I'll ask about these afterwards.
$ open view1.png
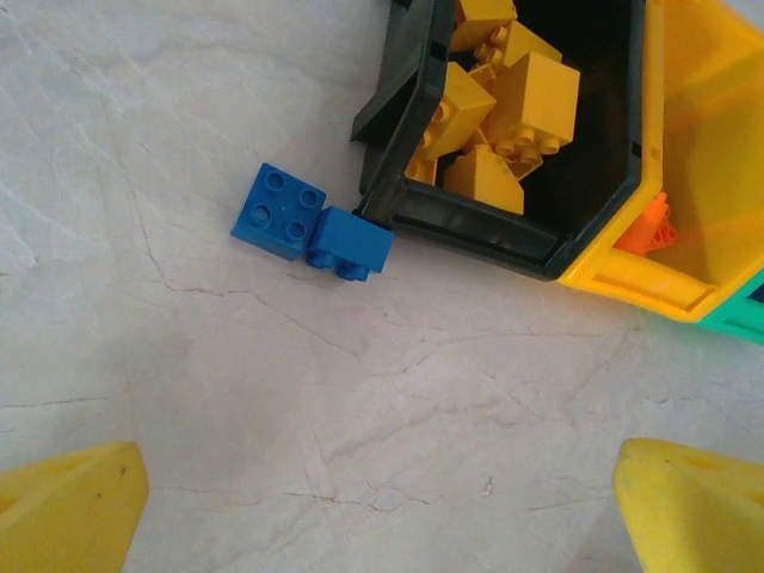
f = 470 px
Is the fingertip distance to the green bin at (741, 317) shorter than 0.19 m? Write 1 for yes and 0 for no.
0

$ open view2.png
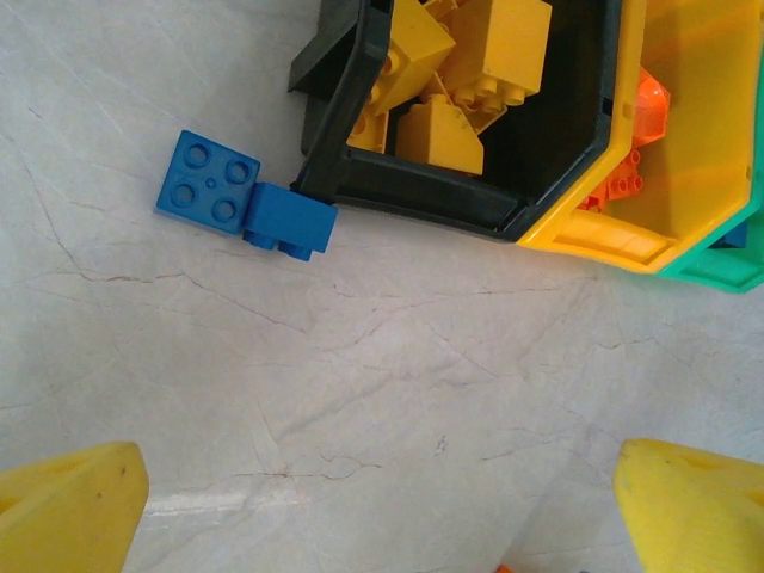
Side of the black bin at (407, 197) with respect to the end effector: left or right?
Right.

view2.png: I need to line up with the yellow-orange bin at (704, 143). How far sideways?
Right 0.190 m.

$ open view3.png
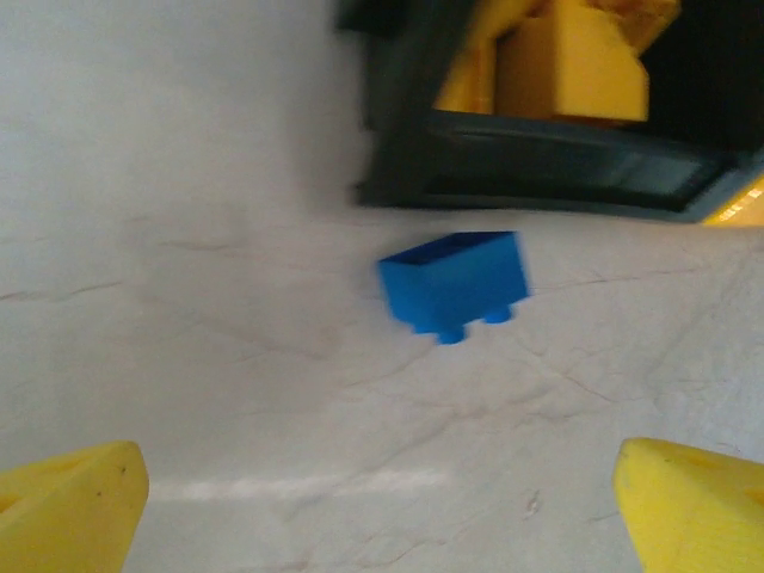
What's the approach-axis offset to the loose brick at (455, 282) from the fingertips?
Roughly 0.043 m.

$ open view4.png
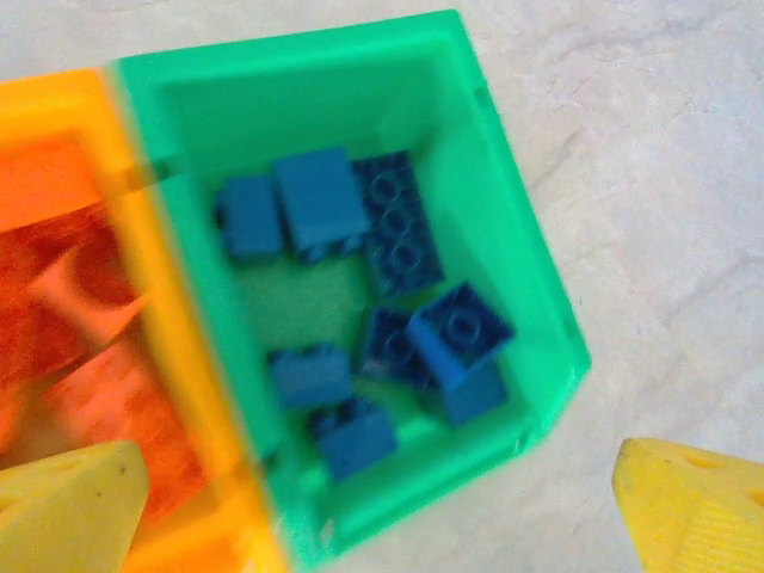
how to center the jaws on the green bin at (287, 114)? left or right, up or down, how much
Left 0.036 m / up 0.053 m.

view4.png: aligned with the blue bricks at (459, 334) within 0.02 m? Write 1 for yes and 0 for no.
0

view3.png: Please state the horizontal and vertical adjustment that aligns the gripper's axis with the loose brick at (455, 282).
Right 0.020 m / up 0.020 m.

